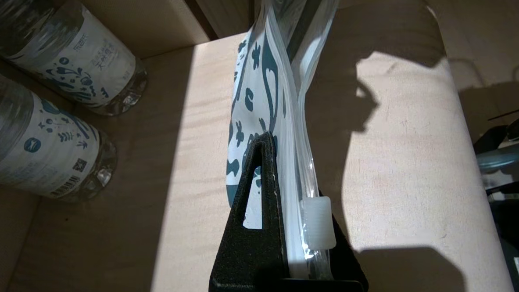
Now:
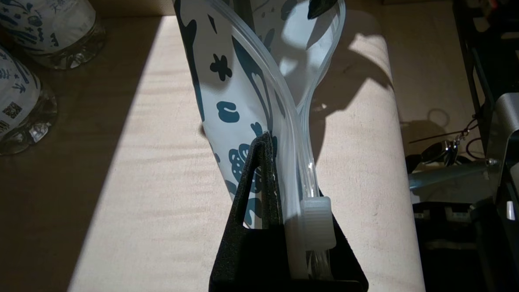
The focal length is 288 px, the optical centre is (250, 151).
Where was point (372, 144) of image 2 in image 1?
[431, 152]
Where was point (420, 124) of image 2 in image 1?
[503, 88]
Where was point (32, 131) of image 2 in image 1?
[100, 175]
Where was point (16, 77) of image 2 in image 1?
[78, 136]
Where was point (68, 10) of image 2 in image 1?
[111, 64]
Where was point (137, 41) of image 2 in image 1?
[175, 75]
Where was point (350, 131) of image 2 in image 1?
[403, 141]
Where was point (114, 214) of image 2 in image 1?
[175, 250]
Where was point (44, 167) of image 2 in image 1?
[113, 209]
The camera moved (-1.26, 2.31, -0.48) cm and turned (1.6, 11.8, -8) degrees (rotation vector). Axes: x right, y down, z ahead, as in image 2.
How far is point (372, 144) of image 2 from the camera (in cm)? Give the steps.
Match in image 1: (431, 152)
Lens distortion: small
Corrected for the turn = (431, 152) rotated by (-1.6, -11.8, 8) degrees = (355, 178)
Shift in y = 178 - 144 = 34 px
Pixels from centre = 178 - 151 = 27 px
Depth = (focal length × move down - pixels from centre × move ahead) / shift = (288 × 2.31 - 27 × (-0.48)) / 34 = (665.28 - (-12.96)) / 34 = 678.24 / 34 = 19.9 cm
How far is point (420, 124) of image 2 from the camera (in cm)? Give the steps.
Match in image 1: (503, 88)
Lens distortion: small
Corrected for the turn = (503, 88) rotated by (-1.6, -11.8, 8) degrees = (417, 131)
Shift in y = 131 - 124 = 7 px, too small to triangulate
Depth ≈ 101.0 cm
